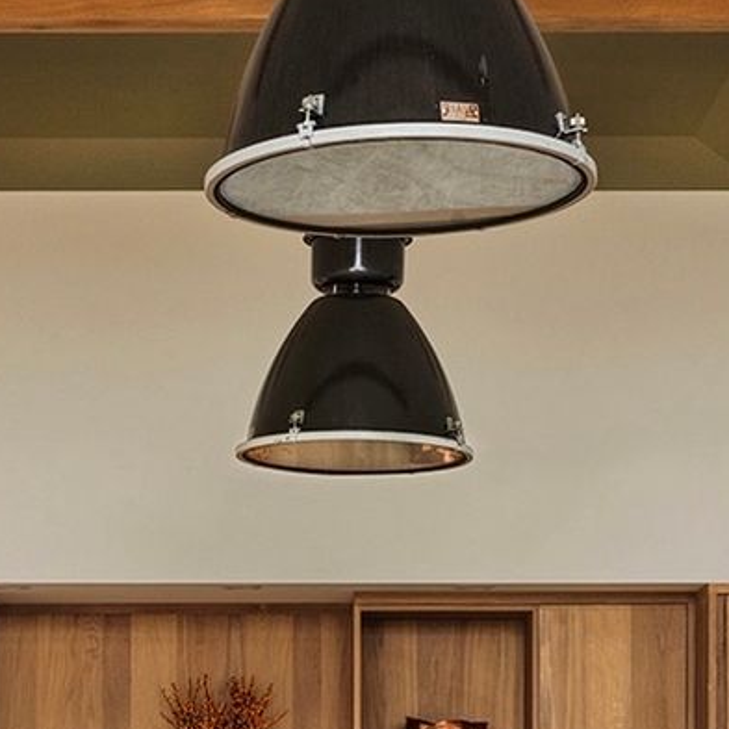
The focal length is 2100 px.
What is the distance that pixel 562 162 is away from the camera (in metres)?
1.93

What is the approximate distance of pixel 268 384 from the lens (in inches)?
162

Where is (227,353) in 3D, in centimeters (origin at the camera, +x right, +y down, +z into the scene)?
(-37, -3, 558)

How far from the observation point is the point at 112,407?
5.56m

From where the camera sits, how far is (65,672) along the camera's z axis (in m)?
6.12

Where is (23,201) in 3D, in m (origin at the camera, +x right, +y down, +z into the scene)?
(-0.91, -0.44, 5.60)

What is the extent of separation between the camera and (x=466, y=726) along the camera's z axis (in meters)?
5.84

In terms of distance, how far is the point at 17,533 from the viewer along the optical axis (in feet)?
18.1

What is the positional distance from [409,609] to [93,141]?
5.09ft

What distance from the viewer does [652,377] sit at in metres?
5.59

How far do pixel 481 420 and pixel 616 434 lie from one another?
362mm

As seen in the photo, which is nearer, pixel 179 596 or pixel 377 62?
pixel 377 62

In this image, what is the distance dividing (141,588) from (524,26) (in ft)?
12.6

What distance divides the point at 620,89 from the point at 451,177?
366 cm

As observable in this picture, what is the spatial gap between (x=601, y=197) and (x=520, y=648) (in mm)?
1372

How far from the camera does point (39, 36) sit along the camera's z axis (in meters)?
5.53

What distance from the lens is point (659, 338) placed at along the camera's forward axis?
18.4 feet

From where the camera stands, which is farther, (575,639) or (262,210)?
(575,639)

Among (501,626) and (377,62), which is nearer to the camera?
(377,62)

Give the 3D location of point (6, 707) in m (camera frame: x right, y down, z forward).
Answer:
(-1.04, 1.00, 6.09)

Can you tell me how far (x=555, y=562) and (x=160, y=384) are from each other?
115cm
